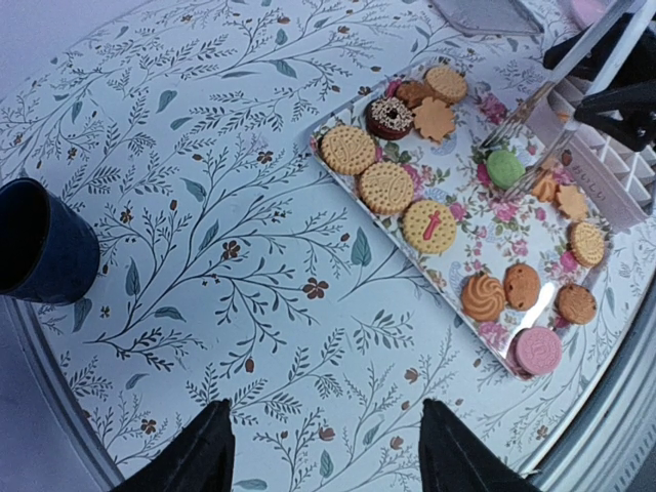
Operator: If someone named the wrong side of the dark blue cup at (48, 245) for the brown chocolate-chip cookie at (523, 281) from the camera's view, which side would a correction say: left or right?
Robot: Right
Operator: Swinging the camera to the right, is the brown chocolate-chip cookie at (523, 281) lost from view later or earlier than the middle of the current shot?
Robot: Later
Operator: If you push the dark blue cup at (48, 245) sideways from its left side, as seen from the camera, does it move away from the gripper or toward the gripper?
Robot: Toward the gripper
